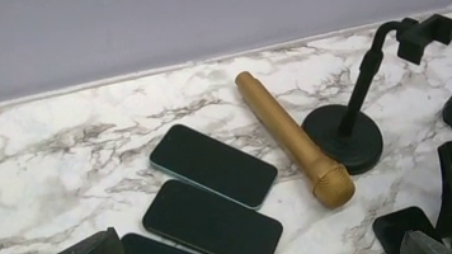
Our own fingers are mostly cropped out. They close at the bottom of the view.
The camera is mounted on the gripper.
1. Tell me whether the jaws would still fall short of the gold microphone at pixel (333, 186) once pushed 600mm along their axis.
Nope
2. Is the gold microphone leftwards compared to the claw?
Nope
